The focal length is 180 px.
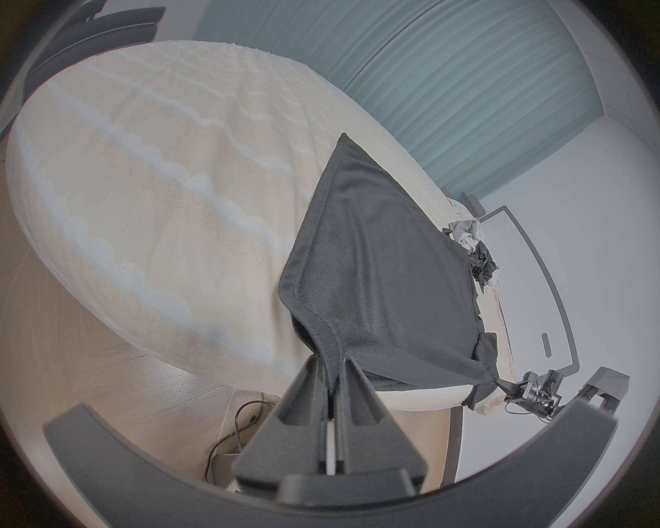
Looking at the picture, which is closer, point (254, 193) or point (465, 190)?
point (254, 193)

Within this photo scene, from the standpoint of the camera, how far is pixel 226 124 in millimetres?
141

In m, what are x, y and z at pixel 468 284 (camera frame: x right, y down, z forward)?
(0.398, 0.058, 0.429)

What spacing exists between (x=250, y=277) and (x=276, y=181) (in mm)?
98

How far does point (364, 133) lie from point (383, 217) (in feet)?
1.389

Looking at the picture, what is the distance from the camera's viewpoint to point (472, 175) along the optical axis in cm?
141.8

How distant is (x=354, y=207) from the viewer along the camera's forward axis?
0.705 ft

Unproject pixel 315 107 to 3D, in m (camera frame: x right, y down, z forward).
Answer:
(-0.034, -0.373, 0.339)

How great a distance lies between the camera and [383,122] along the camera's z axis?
125.7cm

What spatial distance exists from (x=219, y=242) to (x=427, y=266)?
0.293 metres

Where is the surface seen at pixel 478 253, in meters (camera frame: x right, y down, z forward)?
(0.638, -0.048, 0.627)

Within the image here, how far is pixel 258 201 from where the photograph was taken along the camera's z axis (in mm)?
134

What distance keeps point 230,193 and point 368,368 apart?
0.566 ft

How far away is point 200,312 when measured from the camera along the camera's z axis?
0.280ft

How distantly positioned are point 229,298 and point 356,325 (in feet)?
0.319

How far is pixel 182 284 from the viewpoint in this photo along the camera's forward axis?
3.24 inches

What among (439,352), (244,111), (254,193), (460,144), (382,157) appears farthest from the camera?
(460,144)

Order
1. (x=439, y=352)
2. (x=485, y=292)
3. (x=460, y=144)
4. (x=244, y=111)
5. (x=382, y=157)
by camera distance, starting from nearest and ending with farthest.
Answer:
(x=244, y=111) < (x=439, y=352) < (x=382, y=157) < (x=485, y=292) < (x=460, y=144)

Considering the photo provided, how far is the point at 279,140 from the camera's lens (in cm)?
18.5

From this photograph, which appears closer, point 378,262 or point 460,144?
point 378,262

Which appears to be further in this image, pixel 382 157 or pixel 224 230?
pixel 382 157

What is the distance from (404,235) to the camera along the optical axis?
0.870 feet

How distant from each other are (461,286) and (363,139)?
0.471m
